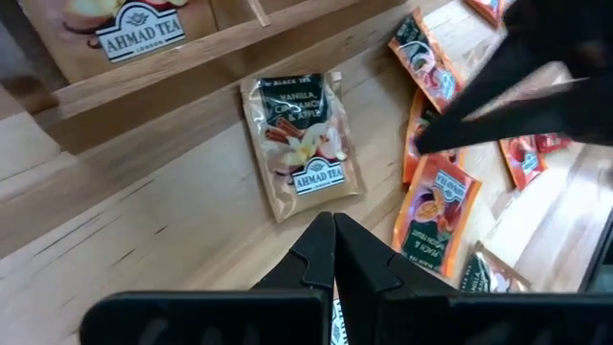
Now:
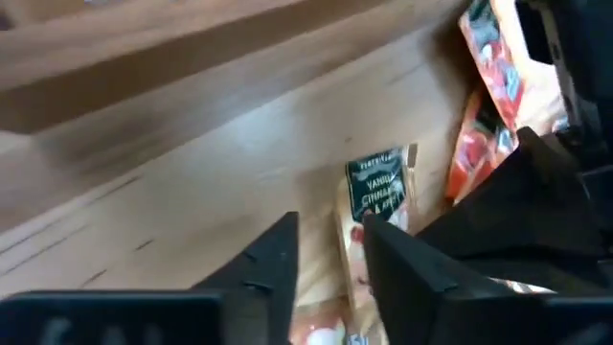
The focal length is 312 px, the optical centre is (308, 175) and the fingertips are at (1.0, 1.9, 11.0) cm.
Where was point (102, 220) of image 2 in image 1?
[129, 213]
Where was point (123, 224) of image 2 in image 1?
[144, 215]
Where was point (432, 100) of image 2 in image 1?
[381, 103]
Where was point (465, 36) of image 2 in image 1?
[399, 56]
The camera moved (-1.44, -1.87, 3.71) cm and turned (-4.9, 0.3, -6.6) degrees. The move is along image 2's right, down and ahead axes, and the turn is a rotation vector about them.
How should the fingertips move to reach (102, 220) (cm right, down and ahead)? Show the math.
Match in image 1: (129, 213)
Lens distortion: small
Without the rotation = (129, 213) rotated by (4.9, -0.3, 6.6) degrees = (126, 165)
Disparity in y = 165 - 220 = -55 px
Pixels from centre = 165 - 175 = -10 px
Depth = (focal length * move down - pixels from centre * move ahead) / disparity = (312 * (-1.87) - (-10) * 3.71) / (-55) = (-583.44 - (-37.1)) / (-55) = -546.34 / (-55) = 9.9 cm
Right of the camera ≈ -6.7 cm
Down from the camera ≈ 1.5 cm
Offset = (right, down, depth) - fingertips = (-6.7, 1.5, 9.9) - (1.0, 1.9, 11.0) = (-7.7, -0.4, -1.1) cm
Between the fingers? no
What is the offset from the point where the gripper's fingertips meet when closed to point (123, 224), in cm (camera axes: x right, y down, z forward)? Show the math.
Match in image 1: (144, 215)
Lens distortion: small
Without the rotation = (144, 215) rotated by (4.9, -0.3, 6.6) degrees = (141, 169)
Disparity in y = 169 - 224 = -55 px
Pixels from centre = 169 - 175 = -6 px
Depth = (focal length * move down - pixels from centre * move ahead) / disparity = (312 * (-1.87) - (-6) * 3.71) / (-55) = (-583.44 - (-22.26)) / (-55) = -561.18 / (-55) = 10.2 cm
Right of the camera = (x - centre x) * depth / focal length = (123 - 308) * 10.2 / 312 = -6.0 cm
Down from the camera = (y - centre y) * depth / focal length = (224 - 175) * 10.2 / 312 = 1.6 cm
Offset = (right, down, depth) - fingertips = (-6.0, 1.6, 10.2) - (1.0, 1.9, 11.0) = (-7.0, -0.3, -0.8) cm
Between the fingers? no
